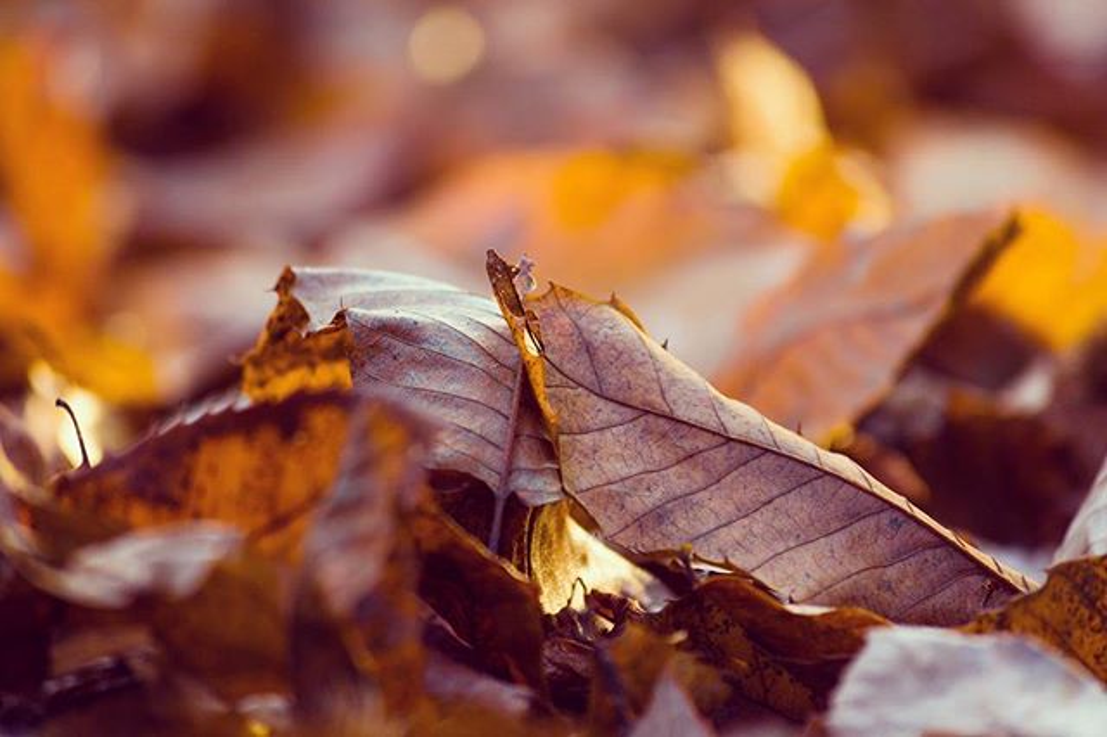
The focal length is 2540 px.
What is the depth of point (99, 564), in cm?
25.2
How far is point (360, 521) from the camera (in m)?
0.25
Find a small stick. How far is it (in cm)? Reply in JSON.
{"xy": [76, 429], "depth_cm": 29.3}
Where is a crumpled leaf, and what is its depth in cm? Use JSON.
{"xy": [729, 476], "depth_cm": 30.4}
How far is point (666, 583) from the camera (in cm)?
31.5
